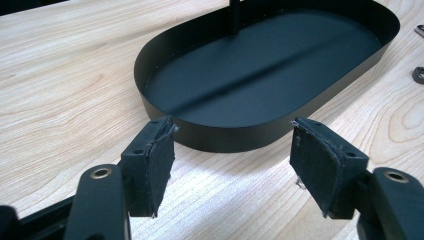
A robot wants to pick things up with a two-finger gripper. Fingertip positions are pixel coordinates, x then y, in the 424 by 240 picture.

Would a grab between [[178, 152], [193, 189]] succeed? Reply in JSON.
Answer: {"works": false, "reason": "finger_hits_object"}

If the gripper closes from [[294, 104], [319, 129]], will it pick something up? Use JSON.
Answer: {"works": true}

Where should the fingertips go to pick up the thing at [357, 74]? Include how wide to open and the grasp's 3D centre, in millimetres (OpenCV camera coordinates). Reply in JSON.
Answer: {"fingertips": [[303, 97], [329, 120]], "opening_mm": 29, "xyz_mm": [85, -9, 177]}

